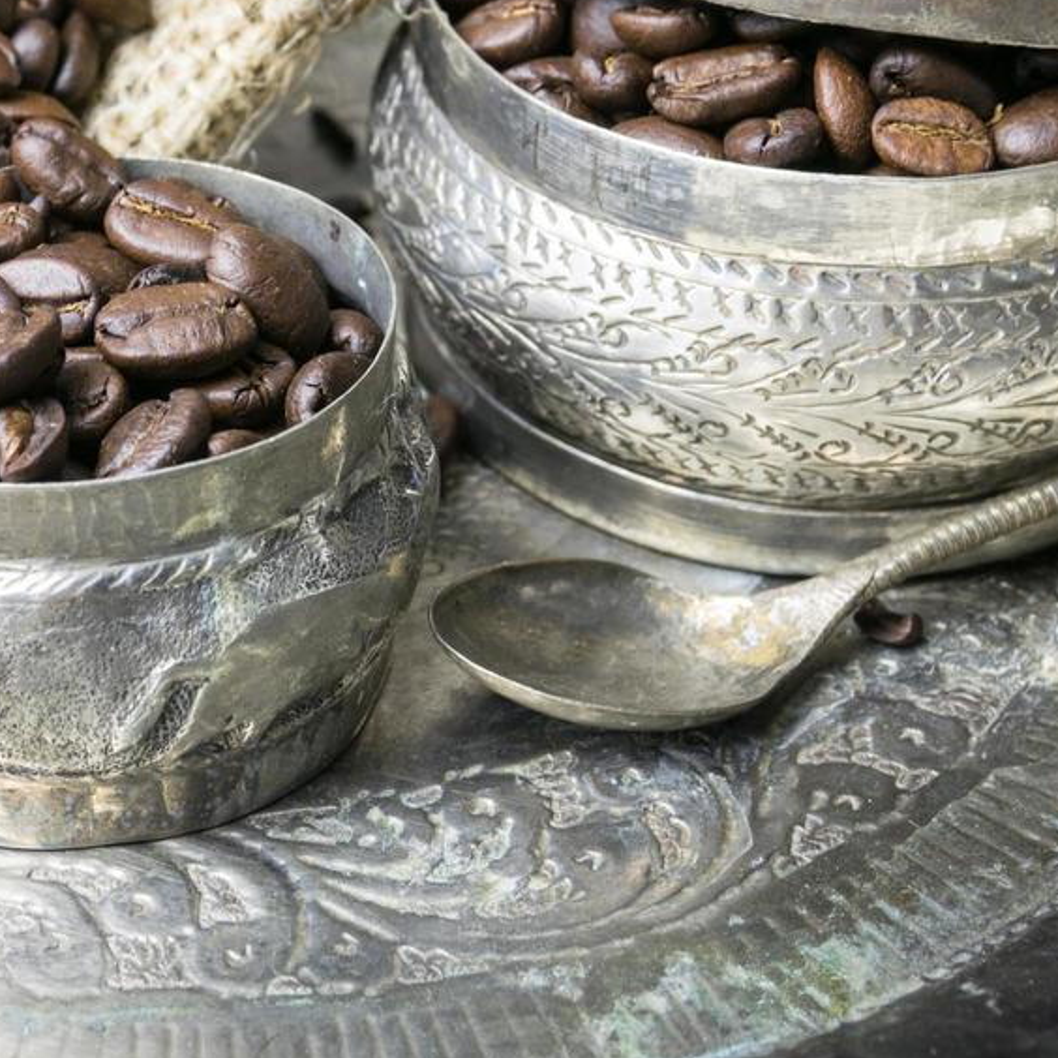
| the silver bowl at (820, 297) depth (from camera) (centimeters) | 25 |
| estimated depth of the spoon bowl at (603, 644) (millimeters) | 261 |
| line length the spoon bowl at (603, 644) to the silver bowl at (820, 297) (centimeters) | 3 |
